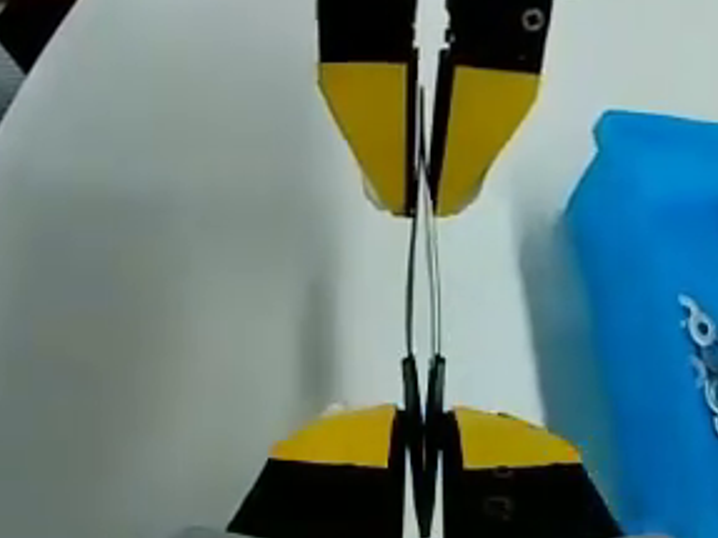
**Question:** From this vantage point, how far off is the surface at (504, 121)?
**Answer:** 117 mm

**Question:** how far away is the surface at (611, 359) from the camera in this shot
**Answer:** 179 mm

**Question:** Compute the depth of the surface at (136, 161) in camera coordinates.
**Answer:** 216 mm

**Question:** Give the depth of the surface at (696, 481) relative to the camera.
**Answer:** 122 mm

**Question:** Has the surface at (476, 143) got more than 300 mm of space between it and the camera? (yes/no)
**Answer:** no

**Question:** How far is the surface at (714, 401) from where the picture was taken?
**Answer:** 177 mm

